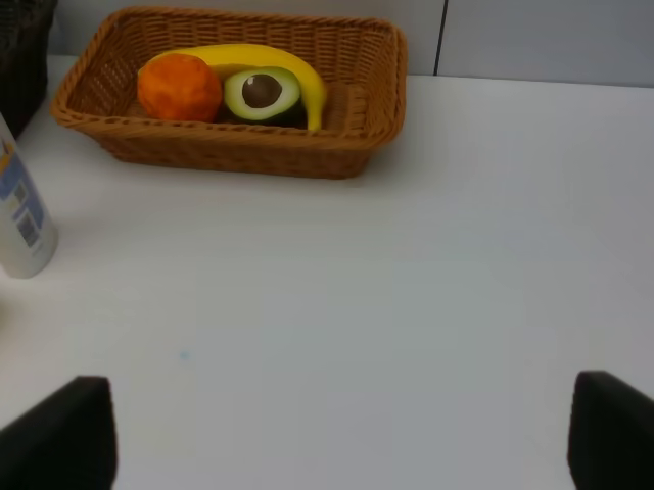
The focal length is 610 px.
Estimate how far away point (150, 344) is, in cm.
44.2
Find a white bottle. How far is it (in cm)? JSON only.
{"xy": [20, 218], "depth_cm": 45.2}
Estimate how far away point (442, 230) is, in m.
0.521
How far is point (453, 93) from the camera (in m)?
0.660
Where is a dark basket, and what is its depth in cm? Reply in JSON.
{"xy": [20, 61], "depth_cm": 56.1}
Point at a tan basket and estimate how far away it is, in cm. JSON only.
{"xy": [236, 153], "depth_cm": 53.1}
